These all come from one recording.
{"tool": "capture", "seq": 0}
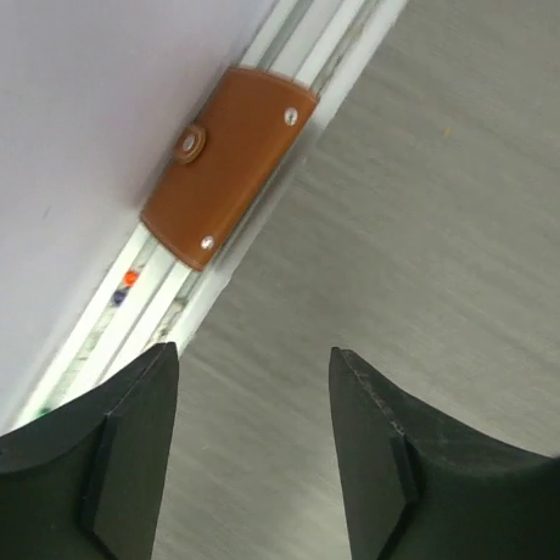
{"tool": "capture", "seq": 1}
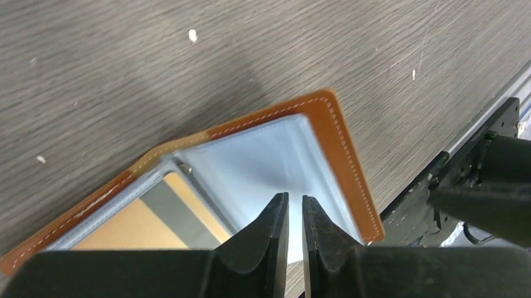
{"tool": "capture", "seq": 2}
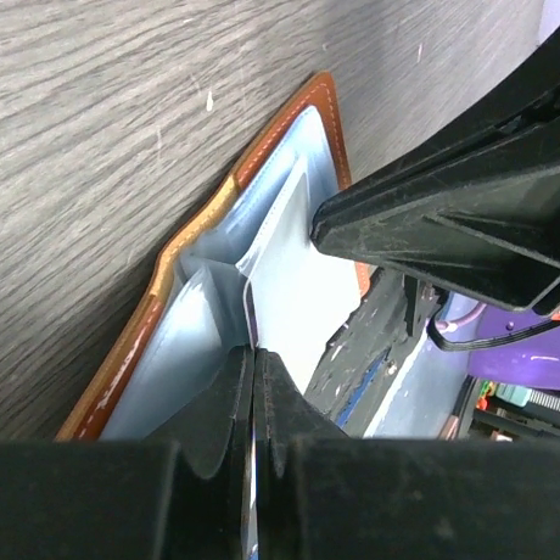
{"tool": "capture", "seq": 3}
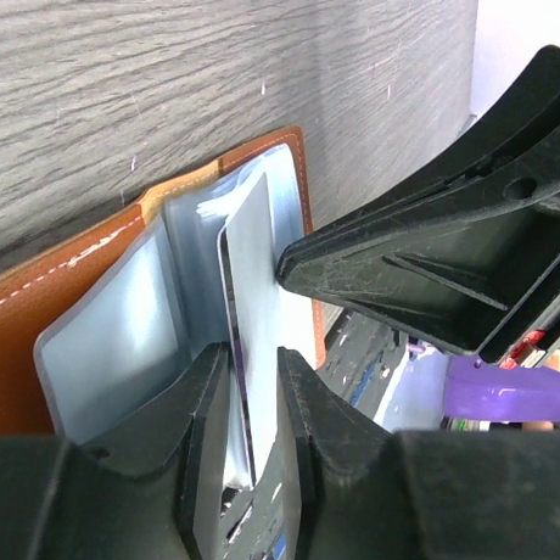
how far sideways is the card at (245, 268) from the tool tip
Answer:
Left by 0.1 centimeters.
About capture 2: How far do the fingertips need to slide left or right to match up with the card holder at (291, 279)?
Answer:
Right by 1.3 centimeters.
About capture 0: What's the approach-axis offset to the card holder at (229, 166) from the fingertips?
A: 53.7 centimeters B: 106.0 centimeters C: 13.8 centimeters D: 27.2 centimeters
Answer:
C
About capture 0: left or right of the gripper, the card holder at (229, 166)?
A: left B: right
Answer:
A
